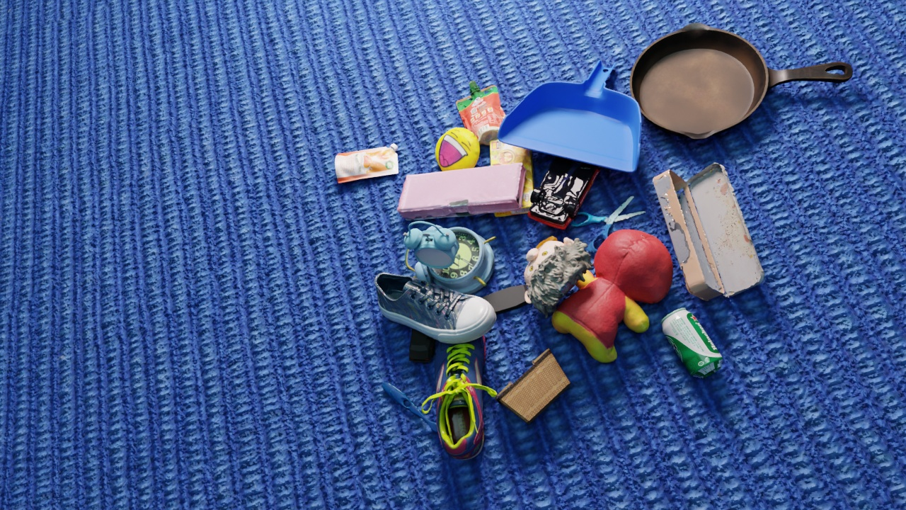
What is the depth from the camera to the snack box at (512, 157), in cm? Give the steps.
Opposite edges: (497, 139), (505, 216)
Real span parallel to the image plane ≈ 14.2 cm
Span in pixels = √((505 − 497)² + (216 − 139)²) = 77 px
Focal length ≈ 650 px
Depth = focal length × real span / span in pixels = 650 × 14.2 / 77 = 119.9 cm
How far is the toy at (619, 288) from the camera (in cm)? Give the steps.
Opposite edges: (657, 237), (583, 344)
Real span parallel to the image plane ≈ 20.4 cm
Span in pixels = √((657 − 583)² + (344 − 237)²) = 130 px
Depth = focal length × real span / span in pixels = 650 × 20.4 / 130 = 102.0 cm
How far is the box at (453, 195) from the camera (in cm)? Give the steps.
Opposite edges: (399, 198), (523, 186)
Real span parallel to the image plane ≈ 22.5 cm
Span in pixels = √((523 − 399)² + (198 − 186)²) = 125 px
Depth = focal length × real span / span in pixels = 650 × 22.5 / 125 = 117.0 cm
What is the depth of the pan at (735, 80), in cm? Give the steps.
Opposite edges: (669, 129), (840, 61)
Real span parallel to the image plane ≈ 32.2 cm
Span in pixels = √((840 − 669)² + (129 − 61)²) = 184 px
Depth = focal length × real span / span in pixels = 650 × 32.2 / 184 = 113.8 cm
